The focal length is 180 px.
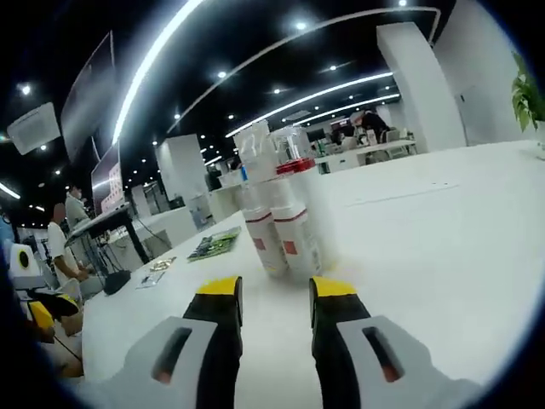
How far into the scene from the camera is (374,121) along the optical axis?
2959 mm

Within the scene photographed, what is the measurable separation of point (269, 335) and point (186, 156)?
5.199 meters

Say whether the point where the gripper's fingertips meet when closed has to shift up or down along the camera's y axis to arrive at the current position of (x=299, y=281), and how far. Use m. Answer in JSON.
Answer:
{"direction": "down", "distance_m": 0.037}

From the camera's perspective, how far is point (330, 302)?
0.228ft

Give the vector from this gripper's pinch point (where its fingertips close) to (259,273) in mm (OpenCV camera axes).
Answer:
(-36, 55, 125)

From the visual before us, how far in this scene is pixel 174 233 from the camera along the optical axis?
175.8cm

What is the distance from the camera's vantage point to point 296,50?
2334 millimetres

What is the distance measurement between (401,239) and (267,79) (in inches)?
158.77

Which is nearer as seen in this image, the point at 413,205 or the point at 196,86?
the point at 413,205

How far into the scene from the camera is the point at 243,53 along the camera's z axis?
2.173m

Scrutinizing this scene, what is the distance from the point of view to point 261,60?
2486mm

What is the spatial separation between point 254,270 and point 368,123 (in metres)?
3.654

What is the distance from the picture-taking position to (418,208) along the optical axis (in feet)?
0.870

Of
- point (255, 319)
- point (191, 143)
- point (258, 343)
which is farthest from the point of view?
point (191, 143)

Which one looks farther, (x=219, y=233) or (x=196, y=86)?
(x=196, y=86)

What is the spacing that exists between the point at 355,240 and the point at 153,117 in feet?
14.036

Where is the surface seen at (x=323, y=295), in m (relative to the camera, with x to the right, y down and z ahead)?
(0.023, 0.046, 0.076)

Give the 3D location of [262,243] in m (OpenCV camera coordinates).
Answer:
(-0.015, 0.049, 0.202)

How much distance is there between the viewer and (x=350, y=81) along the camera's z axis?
340.9 centimetres

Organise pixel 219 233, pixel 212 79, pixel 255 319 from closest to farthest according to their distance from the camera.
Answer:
1. pixel 255 319
2. pixel 219 233
3. pixel 212 79

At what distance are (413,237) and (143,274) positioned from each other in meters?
0.555

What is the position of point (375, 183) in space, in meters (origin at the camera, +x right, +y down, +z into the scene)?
(0.315, -0.052, 0.511)

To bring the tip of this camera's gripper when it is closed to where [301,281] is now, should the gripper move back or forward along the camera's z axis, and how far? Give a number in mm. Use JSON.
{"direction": "forward", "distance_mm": 58}

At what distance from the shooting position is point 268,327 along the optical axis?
146 millimetres

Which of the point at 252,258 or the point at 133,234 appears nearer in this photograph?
the point at 252,258

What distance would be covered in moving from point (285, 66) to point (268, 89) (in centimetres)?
91.2

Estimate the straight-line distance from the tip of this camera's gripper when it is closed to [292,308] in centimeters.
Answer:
7.1
